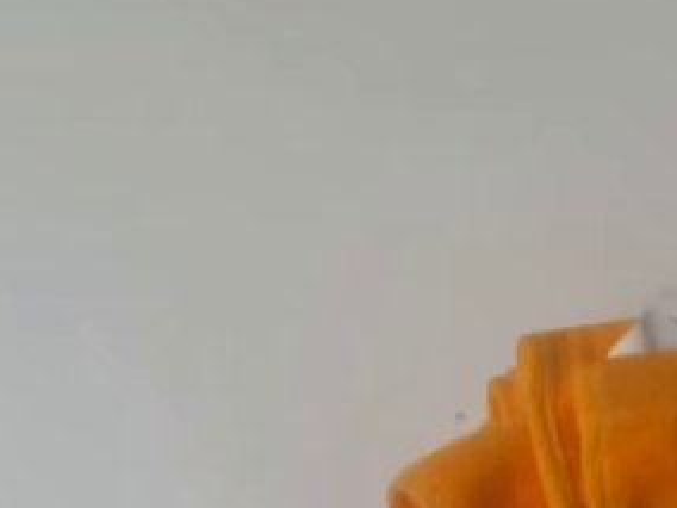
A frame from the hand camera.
Prompt: I'm trying to figure out if the small white label at <671, 332> or the spot at pixel <120, 339> is closer to the camera. Which?
Response: small white label at <671, 332>

Prompt: What depth does the camera see the spot at pixel <315, 172> at, in centimetres? Just the number.
Response: 47

Prompt: Please verify whether the lens is less than 100 cm from the spot at pixel <184, 249>.
Response: Yes.

Prompt: What's the distance to the spot at pixel <206, 413> from the camera position, in centimetres? Just the number.
Response: 45

Prompt: is the camera less than 100 cm away from the spot at pixel <418, 125>
Response: Yes.

